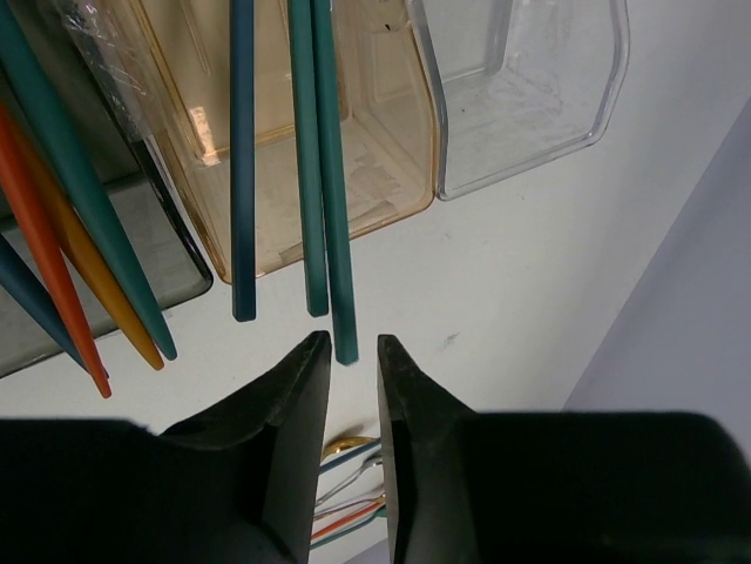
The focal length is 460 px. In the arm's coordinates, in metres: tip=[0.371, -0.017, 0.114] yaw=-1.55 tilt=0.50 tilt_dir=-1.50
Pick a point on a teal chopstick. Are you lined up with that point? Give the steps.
Teal chopstick: pixel (45, 112)
Where the gripper would land: (348, 331)
Error right in the picture: about -0.056 m
Error up in the picture: about 0.069 m
Picture right, in the arm's axes = (cos(yaw), sin(yaw)) = (cos(-1.55), sin(-1.55)) = (0.021, -1.000)
Picture up, in the arm's axes = (-sin(yaw), cos(yaw)) = (1.000, 0.021)
Move = error right * picture right + error up * picture up = -0.056 * (0.021, -1.000) + 0.069 * (1.000, 0.021) = (0.068, 0.057) m
Goal = tip + move = (0.371, -0.017) + (0.068, 0.057) = (0.439, 0.040) m
Length of the move = sqrt(0.068^2 + 0.057^2) = 0.089 m
Lined up (within 0.02 m)? 0.089 >= 0.02, so no
